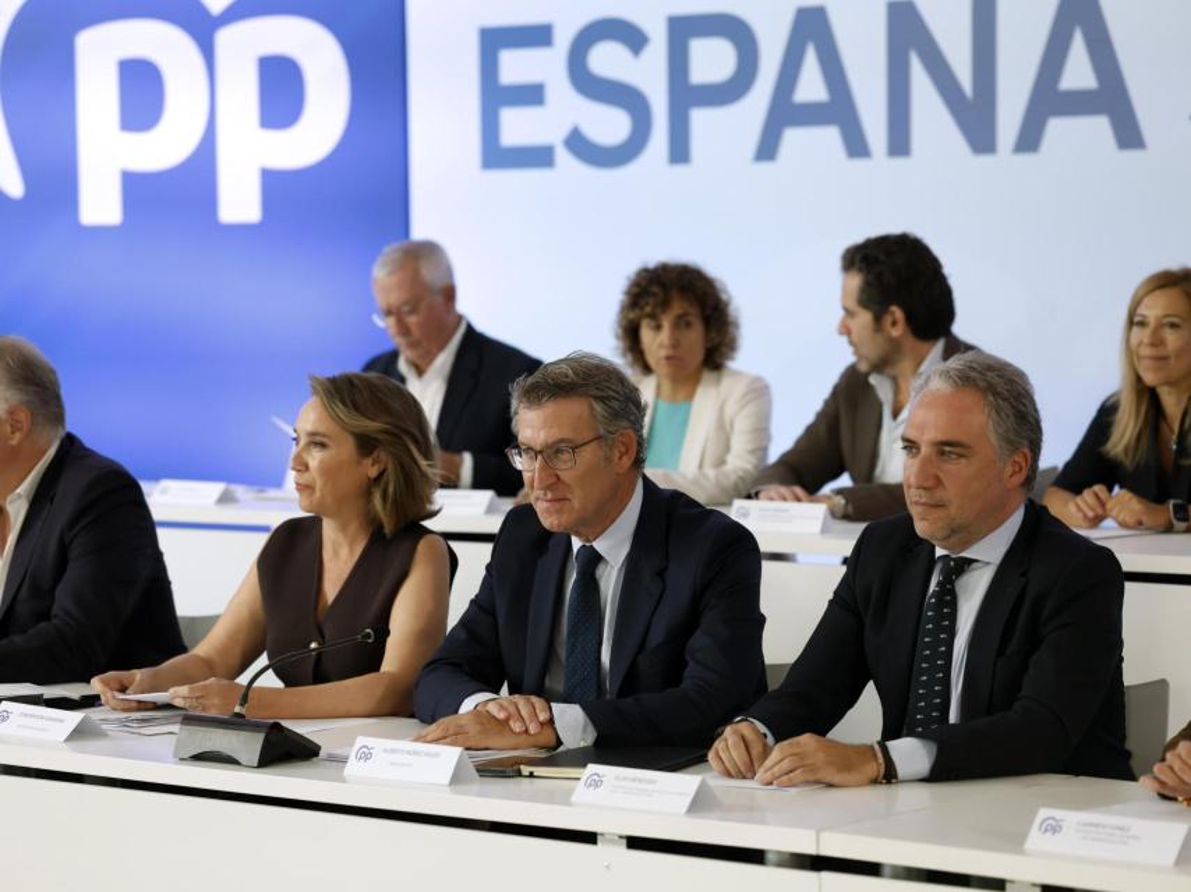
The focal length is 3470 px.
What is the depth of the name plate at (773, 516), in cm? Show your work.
Edge pixels: (729, 513), (829, 518)
True size across the view ~ 25.4 cm
Apparent size = sqrt((829 - 729)**2 + (518 - 513)**2) = 100 px
Distance = focal length * true size / apparent size = 3470 * 25.4 / 100 = 881.4 cm
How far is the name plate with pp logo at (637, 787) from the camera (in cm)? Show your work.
Edge pixels: (577, 782), (697, 794)
True size across the view ~ 15.4 cm
Apparent size = sqrt((697 - 577)**2 + (794 - 782)**2) = 121 px
Distance = focal length * true size / apparent size = 3470 * 15.4 / 121 = 441.6 cm
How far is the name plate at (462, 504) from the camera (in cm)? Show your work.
Edge pixels: (434, 498), (498, 499)
True size across the view ~ 18.0 cm
Apparent size = sqrt((498 - 434)**2 + (499 - 498)**2) = 64 px
Distance = focal length * true size / apparent size = 3470 * 18.0 / 64 = 975.9 cm
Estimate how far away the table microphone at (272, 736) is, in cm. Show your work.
Edge pixels: (184, 713), (372, 640)
True size across the view ~ 29.7 cm
Apparent size = sqrt((372 - 184)**2 + (713 - 640)**2) = 202 px
Distance = focal length * true size / apparent size = 3470 * 29.7 / 202 = 510.2 cm
